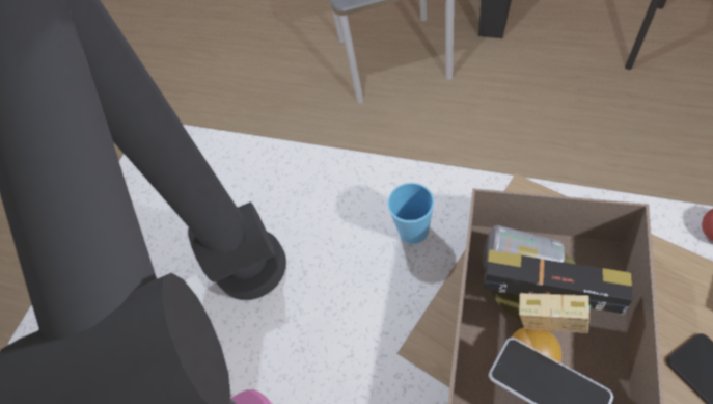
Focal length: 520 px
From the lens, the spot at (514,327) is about 82 cm away.
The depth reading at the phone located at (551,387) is 68 cm.
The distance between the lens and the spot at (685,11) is 214 cm.
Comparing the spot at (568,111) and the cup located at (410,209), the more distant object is the spot at (568,111).
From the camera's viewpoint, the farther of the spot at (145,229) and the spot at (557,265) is the spot at (145,229).
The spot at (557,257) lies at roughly 79 cm from the camera.
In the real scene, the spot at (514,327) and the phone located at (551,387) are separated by 15 cm, point to point.
